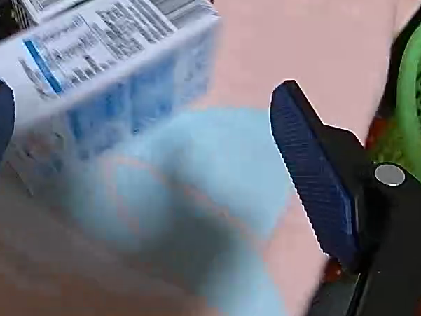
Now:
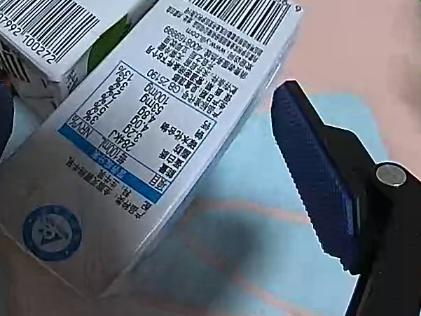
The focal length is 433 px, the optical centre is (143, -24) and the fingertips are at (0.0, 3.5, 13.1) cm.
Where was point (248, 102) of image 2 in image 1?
[148, 58]
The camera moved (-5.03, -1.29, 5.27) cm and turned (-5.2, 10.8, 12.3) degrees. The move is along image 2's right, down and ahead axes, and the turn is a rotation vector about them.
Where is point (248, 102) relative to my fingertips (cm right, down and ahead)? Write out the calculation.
Match in image 1: (148, 58)
Lens distortion: small
Without the rotation = (148, 58) rotated by (5.2, -10.8, -12.3) degrees = (80, 25)
Disparity in x = 80 - 248 = -168 px
Pixels from centre = 80 - 143 = -63 px
Depth = (focal length * move right - pixels from centre * move ahead) / disparity = (433 * (-5.03) - (-63) * 5.27) / (-168) = (-2177.99 - (-332.01)) / (-168) = -1845.98 / (-168) = 11.0 cm
Right of the camera ≈ 2.8 cm
Down from the camera ≈ 3.4 cm
From the fingertips = (right, down, depth) - fingertips = (2.8, 3.4, 11.0) - (0.0, 3.5, 13.1) = (2.8, -0.1, -2.1) cm
Would the fingertips close on that exact spot? maybe
